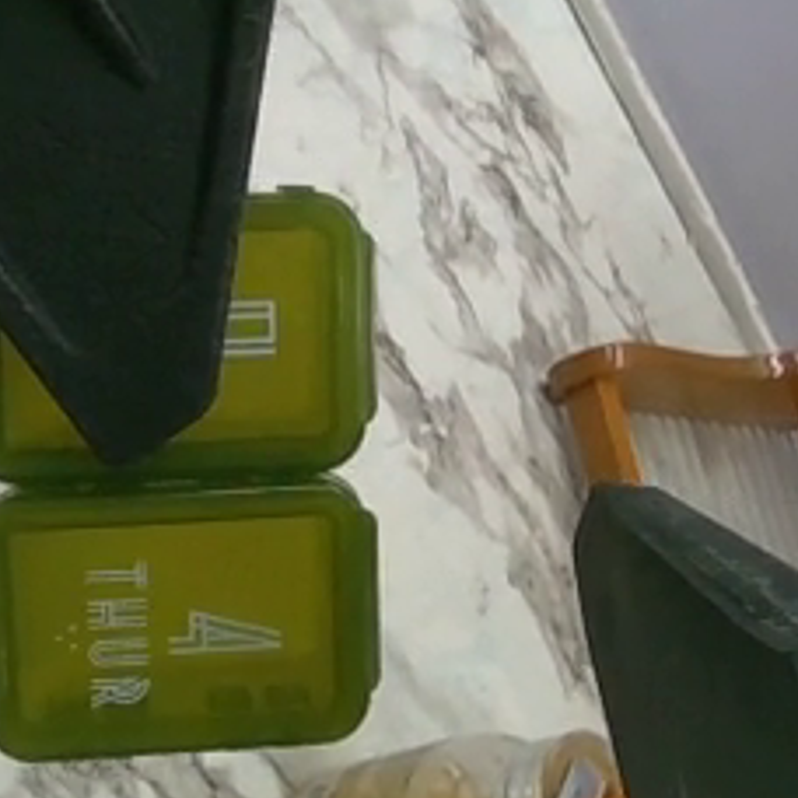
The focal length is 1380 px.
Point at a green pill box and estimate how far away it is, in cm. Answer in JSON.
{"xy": [173, 621], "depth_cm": 13.9}
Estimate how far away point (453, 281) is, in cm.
53.1
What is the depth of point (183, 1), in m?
0.122
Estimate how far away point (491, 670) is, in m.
0.460
